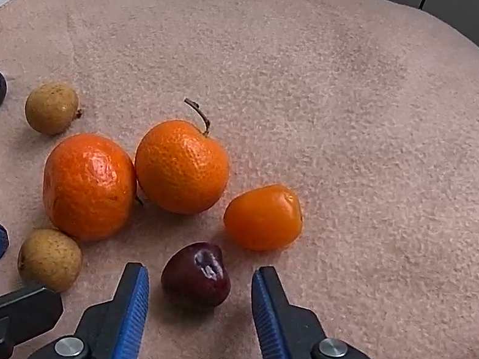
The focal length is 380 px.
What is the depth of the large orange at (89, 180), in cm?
14.3
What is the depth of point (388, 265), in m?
0.128
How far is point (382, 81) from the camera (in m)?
0.174
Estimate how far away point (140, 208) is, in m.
0.158
